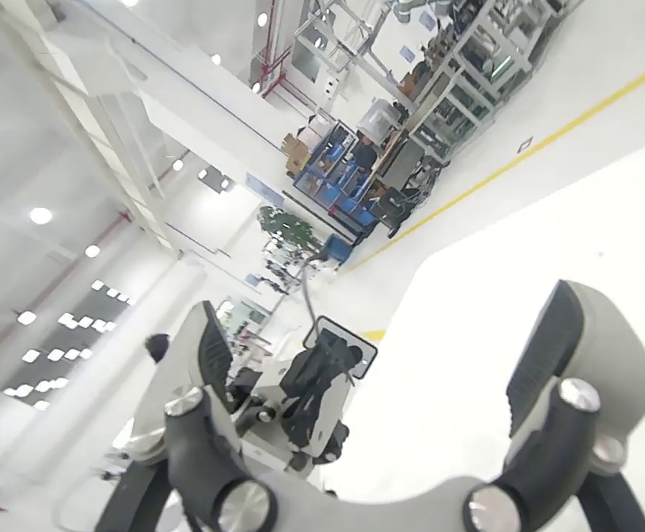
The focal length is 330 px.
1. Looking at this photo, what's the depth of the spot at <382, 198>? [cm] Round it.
438
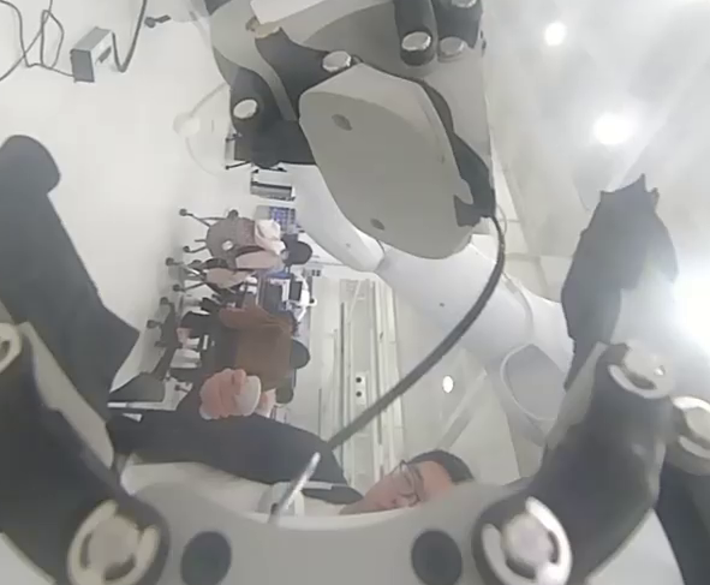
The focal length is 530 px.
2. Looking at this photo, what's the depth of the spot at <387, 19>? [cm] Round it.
15
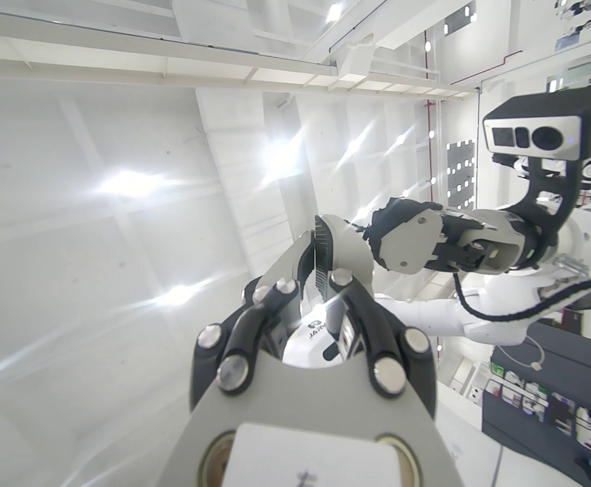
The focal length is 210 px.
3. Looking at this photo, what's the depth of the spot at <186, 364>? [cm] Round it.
250
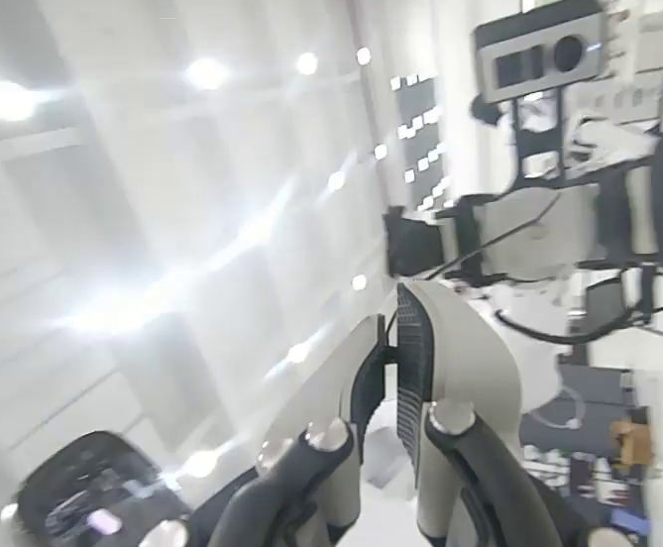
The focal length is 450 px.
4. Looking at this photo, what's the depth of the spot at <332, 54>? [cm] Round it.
735
